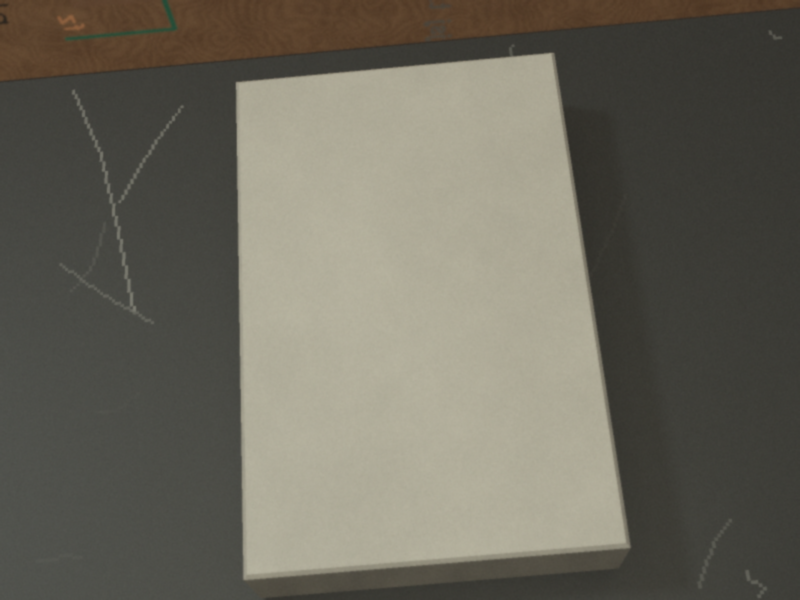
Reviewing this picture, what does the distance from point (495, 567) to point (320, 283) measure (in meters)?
0.068

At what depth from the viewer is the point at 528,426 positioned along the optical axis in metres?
0.227

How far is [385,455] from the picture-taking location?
22.6 centimetres

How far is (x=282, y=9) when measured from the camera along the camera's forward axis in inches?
25.73

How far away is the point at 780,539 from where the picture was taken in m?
0.236

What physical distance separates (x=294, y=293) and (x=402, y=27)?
463mm

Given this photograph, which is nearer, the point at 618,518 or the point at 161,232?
the point at 618,518

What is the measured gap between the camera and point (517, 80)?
26.1cm

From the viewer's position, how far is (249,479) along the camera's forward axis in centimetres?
22.6

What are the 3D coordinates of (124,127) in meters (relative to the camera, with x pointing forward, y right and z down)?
(0.287, -0.069, -0.043)

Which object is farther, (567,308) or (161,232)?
(161,232)

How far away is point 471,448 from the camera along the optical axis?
22.6 cm

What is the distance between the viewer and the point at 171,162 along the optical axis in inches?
11.09

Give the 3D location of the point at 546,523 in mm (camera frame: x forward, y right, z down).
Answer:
(219, 28, 43)

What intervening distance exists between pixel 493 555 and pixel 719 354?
0.074m

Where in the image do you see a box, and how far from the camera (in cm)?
(417, 333), 23.6 cm

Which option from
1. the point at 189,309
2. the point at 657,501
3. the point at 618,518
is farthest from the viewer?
the point at 189,309
